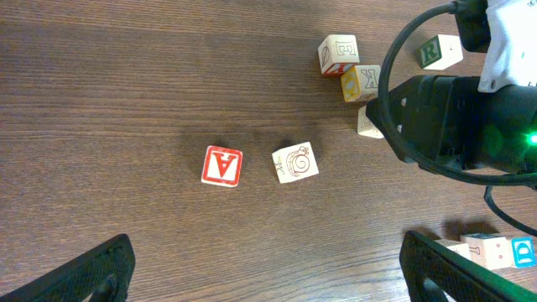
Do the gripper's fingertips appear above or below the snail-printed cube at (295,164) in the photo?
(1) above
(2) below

2

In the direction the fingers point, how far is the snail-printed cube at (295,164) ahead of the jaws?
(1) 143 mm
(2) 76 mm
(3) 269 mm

1

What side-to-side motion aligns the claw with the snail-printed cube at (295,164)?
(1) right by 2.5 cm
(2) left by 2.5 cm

1

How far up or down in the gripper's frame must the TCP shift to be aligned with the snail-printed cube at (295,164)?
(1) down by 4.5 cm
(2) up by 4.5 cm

1

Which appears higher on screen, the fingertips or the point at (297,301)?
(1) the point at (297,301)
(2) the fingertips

2

